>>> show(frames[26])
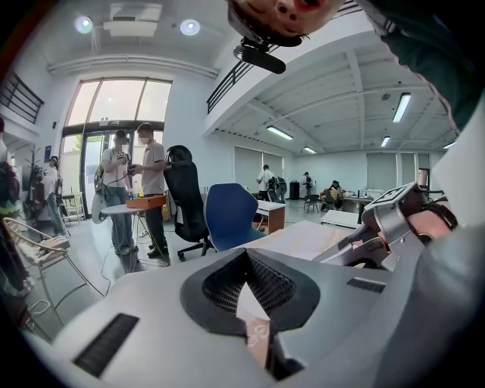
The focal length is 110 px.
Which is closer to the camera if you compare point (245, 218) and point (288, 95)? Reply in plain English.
Should be point (245, 218).
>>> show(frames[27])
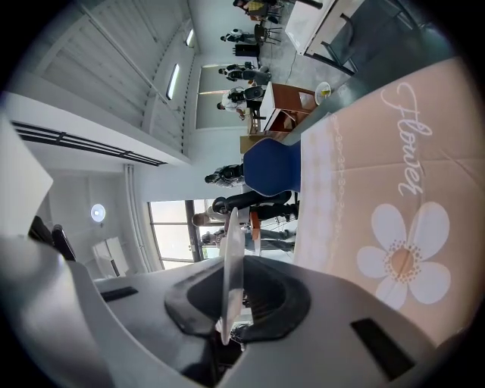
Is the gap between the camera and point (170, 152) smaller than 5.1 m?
Yes
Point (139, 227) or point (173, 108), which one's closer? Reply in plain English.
Point (173, 108) is nearer.
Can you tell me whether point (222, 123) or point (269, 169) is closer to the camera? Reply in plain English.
Point (269, 169).
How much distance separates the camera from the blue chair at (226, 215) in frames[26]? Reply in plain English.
The depth is 0.82 m.
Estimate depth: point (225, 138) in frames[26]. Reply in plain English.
Estimated at 3.69 m.
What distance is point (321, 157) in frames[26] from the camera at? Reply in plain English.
Approximately 4.82 m.
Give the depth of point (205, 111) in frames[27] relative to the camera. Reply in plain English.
3.34 m.
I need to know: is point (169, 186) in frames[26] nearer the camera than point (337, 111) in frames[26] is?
Yes
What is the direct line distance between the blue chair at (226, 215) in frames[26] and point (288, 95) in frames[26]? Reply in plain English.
It comes to 2.52 m.
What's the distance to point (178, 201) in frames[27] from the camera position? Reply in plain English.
About 3.80 m.
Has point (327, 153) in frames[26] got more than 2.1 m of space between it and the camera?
Yes
